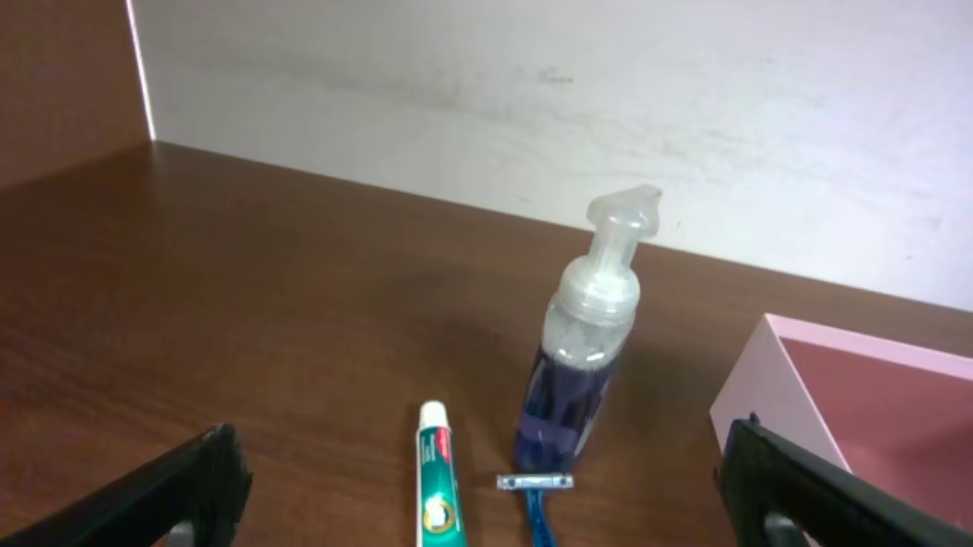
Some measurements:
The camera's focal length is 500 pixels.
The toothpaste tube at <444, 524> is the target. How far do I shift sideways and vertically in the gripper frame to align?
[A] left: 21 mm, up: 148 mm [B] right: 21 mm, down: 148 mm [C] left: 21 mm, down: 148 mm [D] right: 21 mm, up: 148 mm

[C]

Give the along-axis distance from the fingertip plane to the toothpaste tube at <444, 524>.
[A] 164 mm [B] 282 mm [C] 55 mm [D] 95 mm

[D]

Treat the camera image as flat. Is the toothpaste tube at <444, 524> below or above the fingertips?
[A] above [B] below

[B]

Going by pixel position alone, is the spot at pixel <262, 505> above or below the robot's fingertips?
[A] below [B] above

[A]

